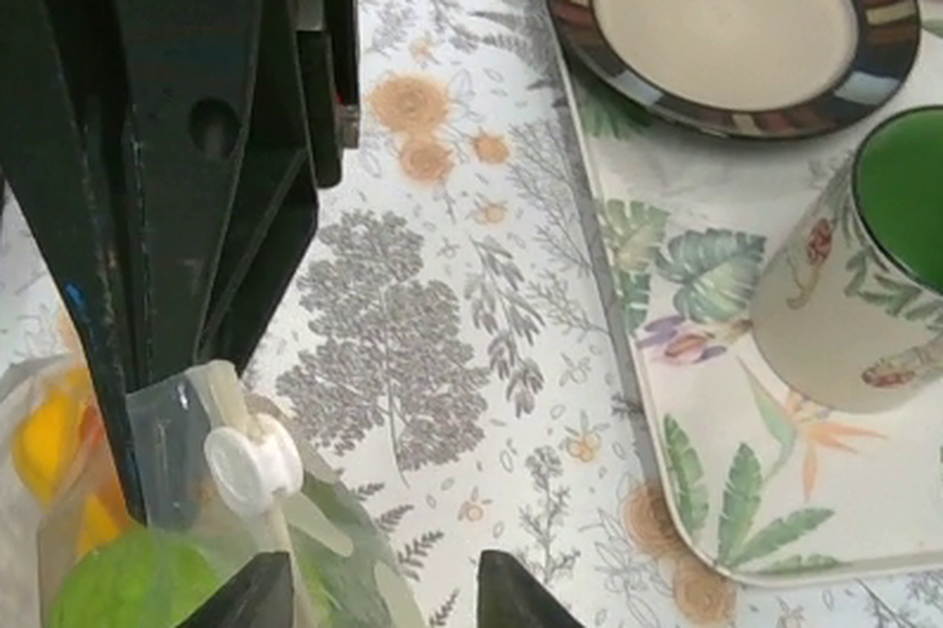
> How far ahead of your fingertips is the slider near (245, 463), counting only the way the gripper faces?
Close to 1.7 cm.
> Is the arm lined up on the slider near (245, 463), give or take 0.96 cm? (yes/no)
no
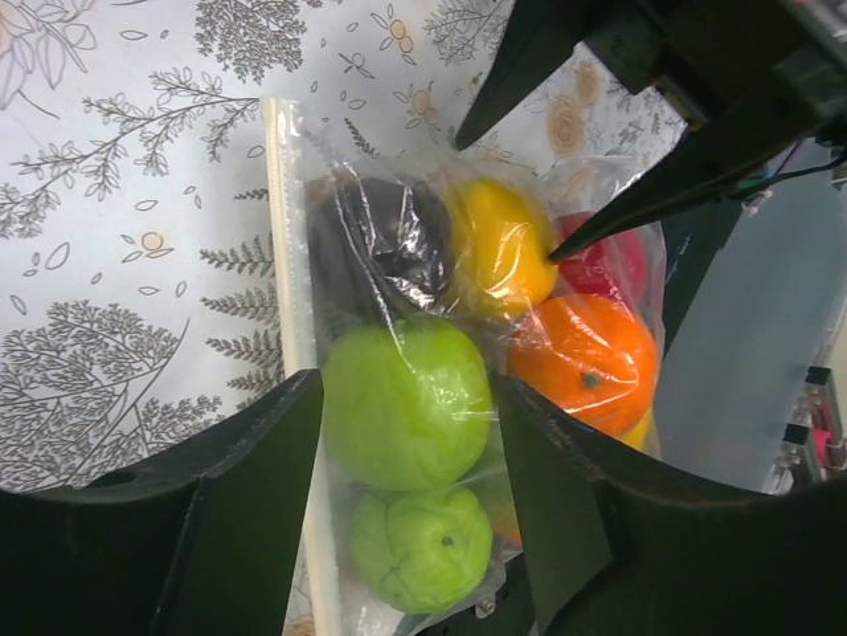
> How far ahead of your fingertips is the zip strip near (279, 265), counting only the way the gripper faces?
Close to 6.4 cm.
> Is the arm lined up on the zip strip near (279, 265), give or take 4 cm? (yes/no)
no
